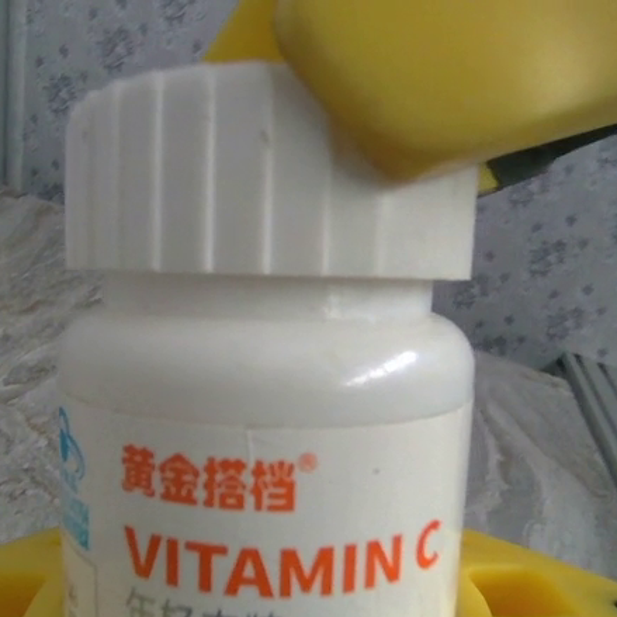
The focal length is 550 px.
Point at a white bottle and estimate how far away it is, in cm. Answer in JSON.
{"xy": [264, 380], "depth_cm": 4.5}
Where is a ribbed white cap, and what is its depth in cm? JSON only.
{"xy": [212, 169], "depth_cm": 4.4}
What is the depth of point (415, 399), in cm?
4.9
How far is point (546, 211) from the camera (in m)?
0.578
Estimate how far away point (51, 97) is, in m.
0.633
